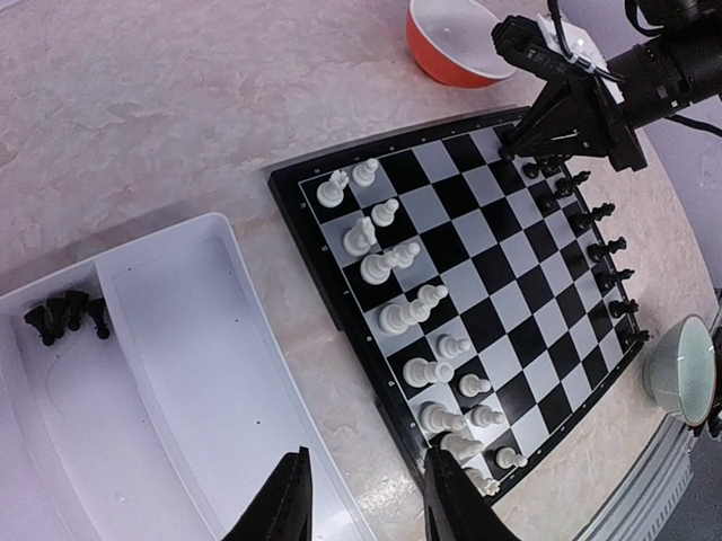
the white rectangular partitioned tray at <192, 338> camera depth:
0.224 meters
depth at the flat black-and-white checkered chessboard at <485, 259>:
0.292 meters
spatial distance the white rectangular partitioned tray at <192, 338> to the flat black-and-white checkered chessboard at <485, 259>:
0.213 meters
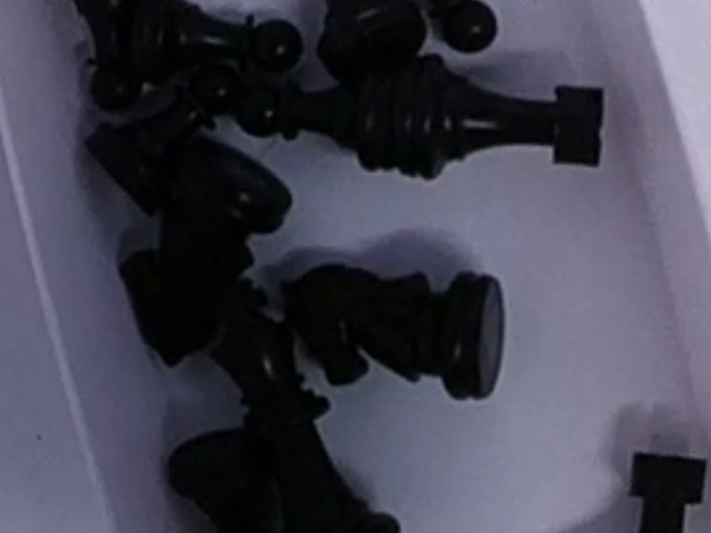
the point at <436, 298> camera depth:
0.129 meters
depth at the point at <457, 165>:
0.138 meters
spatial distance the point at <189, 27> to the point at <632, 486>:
0.093 meters
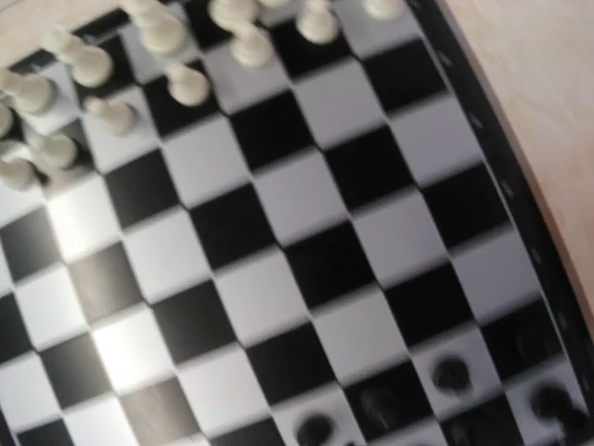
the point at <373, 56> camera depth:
0.201 meters
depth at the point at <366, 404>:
0.190 meters
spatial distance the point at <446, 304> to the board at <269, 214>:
0.084 meters
